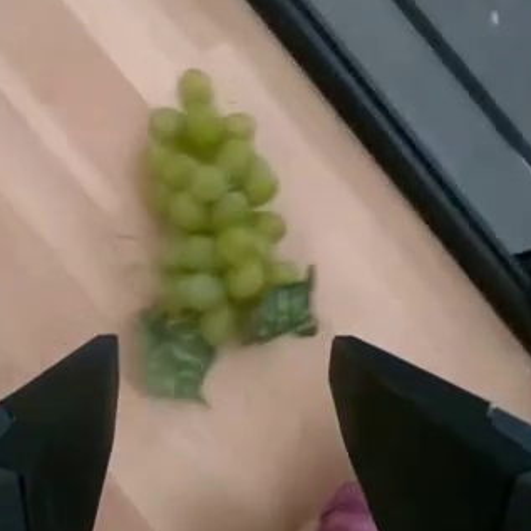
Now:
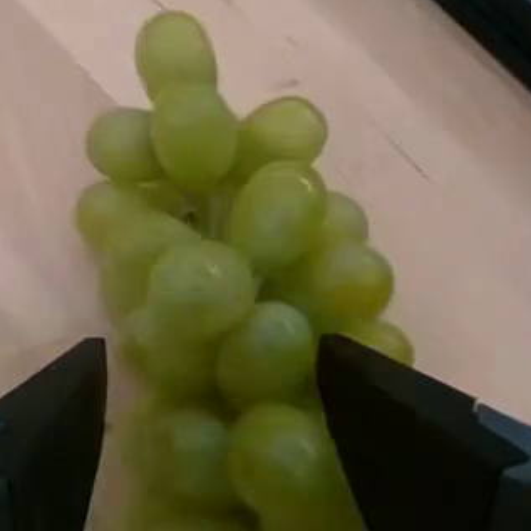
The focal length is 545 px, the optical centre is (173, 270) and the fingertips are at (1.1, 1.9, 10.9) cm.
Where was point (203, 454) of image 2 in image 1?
[203, 251]
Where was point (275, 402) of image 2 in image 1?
[237, 226]
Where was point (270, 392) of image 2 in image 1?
[234, 220]
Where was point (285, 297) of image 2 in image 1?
[239, 189]
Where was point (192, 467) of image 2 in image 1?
[198, 257]
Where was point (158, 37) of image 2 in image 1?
[190, 82]
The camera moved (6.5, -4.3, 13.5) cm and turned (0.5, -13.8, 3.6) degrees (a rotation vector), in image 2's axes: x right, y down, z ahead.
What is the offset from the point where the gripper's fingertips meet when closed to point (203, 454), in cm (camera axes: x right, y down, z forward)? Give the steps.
In image 1: (203, 251)
Lens distortion: small
Corrected for the turn = (203, 251) rotated by (-0.5, 13.8, -3.6) degrees = (338, 249)
Parallax in y = 249 - 454 = -205 px
Pixels from centre = 249 - 270 = -21 px
Depth = (focal length × move down - pixels from centre × move ahead) / parallax = (545 × (-4.3) - (-21) × 13.5) / (-205) = (-2343.5 - (-283.5)) / (-205) = -2060 / (-205) = 10.0 cm
Right of the camera = (x - centre x) × depth / focal length = (203 - 173) × 10.0 / 545 = 0.6 cm
Down from the camera = (y - centre y) × depth / focal length = (454 - 270) × 10.0 / 545 = 3.4 cm
Offset = (right, down, depth) - fingertips = (0.6, 3.4, 10.0) - (1.1, 1.9, 10.9) = (-0.5, 1.5, -0.9) cm
Is that point where the fingertips would close? maybe
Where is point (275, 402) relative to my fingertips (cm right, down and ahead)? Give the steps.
In image 1: (237, 226)
Lens distortion: small
Corrected for the turn = (237, 226) rotated by (-0.5, 13.8, -3.6) degrees = (374, 220)
Parallax in y = 220 - 402 = -182 px
Pixels from centre = 220 - 270 = -50 px
Depth = (focal length × move down - pixels from centre × move ahead) / parallax = (545 × (-4.3) - (-50) × 13.5) / (-182) = (-2343.5 - (-675)) / (-182) = -1668.5 / (-182) = 9.2 cm
Right of the camera = (x - centre x) × depth / focal length = (275 - 173) × 9.2 / 545 = 1.7 cm
Down from the camera = (y - centre y) × depth / focal length = (402 - 270) × 9.2 / 545 = 2.2 cm
Offset = (right, down, depth) - fingertips = (1.7, 2.2, 9.2) - (1.1, 1.9, 10.9) = (0.6, 0.3, -1.7) cm
Is that point where the fingertips would close? yes
